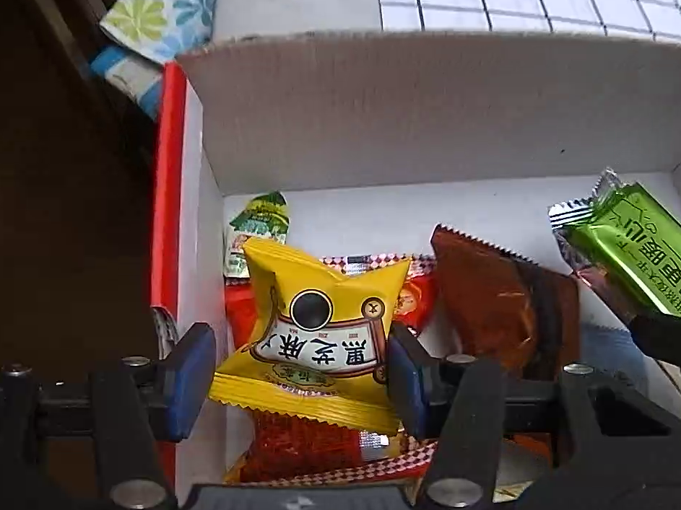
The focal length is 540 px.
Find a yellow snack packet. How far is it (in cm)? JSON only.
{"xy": [313, 358], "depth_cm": 13.4}
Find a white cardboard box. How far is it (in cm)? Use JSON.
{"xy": [385, 137], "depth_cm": 23.8}
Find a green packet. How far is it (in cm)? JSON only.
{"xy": [630, 250], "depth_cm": 17.6}
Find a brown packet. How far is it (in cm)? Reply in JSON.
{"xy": [513, 309], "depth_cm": 19.0}
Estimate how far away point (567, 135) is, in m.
0.239
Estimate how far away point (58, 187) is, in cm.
109.9
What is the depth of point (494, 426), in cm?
7.5
